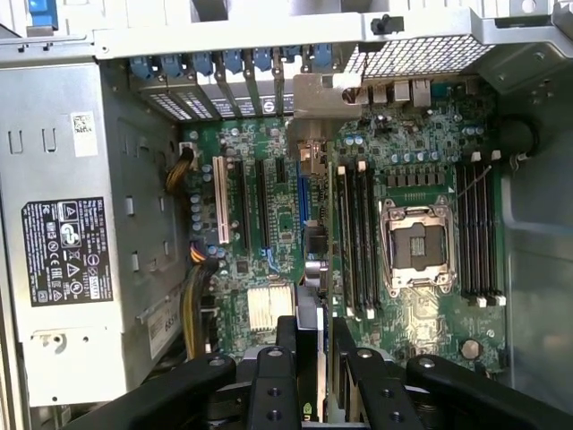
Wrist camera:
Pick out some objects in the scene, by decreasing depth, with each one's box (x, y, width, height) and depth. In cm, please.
1. black memory slot: [466, 165, 15, 131], 36.4 cm
2. black memory slot: [473, 164, 14, 132], 36.4 cm
3. black memory slot: [484, 171, 15, 122], 36.4 cm
4. black memory slot: [457, 165, 16, 132], 36.3 cm
5. black memory slot: [476, 164, 15, 132], 36.2 cm
6. black memory slot: [337, 174, 19, 136], 36.0 cm
7. black memory slot: [356, 171, 17, 137], 36.0 cm
8. black memory slot: [366, 168, 15, 139], 35.5 cm
9. black memory slot: [255, 159, 15, 90], 35.5 cm
10. black memory slot: [346, 168, 17, 143], 35.4 cm
11. black memory slot: [234, 160, 18, 92], 35.2 cm
12. black yellow cable bundle: [166, 148, 28, 46], 29.0 cm
13. black yellow cable bundle: [181, 245, 37, 114], 28.5 cm

